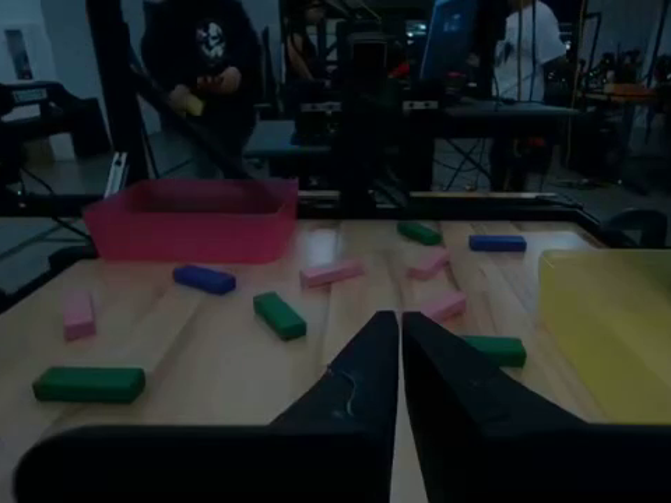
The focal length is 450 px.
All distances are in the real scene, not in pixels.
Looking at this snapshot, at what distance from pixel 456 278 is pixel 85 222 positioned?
46.7 cm

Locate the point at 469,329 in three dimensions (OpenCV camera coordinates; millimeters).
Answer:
(128, 74, 428)

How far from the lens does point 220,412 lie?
1.084 feet

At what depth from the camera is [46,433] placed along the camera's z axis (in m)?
0.315

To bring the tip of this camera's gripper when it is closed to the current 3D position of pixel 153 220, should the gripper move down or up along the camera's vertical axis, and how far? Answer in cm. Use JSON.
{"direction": "up", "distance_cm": 5.8}

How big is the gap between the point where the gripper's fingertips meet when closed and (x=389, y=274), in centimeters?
44.1

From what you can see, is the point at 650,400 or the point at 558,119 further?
the point at 558,119

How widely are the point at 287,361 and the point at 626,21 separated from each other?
5.580 meters

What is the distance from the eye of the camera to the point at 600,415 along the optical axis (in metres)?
0.315

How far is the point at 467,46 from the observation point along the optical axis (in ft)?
3.519

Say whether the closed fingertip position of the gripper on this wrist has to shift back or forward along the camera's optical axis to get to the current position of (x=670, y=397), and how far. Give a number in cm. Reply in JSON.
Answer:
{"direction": "forward", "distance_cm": 15.7}

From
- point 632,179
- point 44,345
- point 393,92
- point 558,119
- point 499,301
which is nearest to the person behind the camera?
point 44,345

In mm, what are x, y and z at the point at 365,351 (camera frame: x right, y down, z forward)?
(5, 18, 82)

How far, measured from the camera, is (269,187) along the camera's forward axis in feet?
2.352

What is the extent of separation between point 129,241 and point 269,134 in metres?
0.647

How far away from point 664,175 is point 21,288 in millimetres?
5222

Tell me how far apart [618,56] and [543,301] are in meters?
5.351

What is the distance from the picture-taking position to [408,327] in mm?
99

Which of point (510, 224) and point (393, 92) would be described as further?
point (510, 224)

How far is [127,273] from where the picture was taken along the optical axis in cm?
56.3

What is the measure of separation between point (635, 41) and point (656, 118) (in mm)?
804

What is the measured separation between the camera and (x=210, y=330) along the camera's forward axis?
1.431ft

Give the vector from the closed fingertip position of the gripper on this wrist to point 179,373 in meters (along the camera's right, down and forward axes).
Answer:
(-0.142, 0.081, 0.266)

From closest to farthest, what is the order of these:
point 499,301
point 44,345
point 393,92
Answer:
point 44,345 → point 499,301 → point 393,92

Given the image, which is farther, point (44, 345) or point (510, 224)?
point (510, 224)

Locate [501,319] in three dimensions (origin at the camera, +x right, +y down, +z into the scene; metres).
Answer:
(0.165, 0.068, 0.443)

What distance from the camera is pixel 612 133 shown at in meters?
4.632
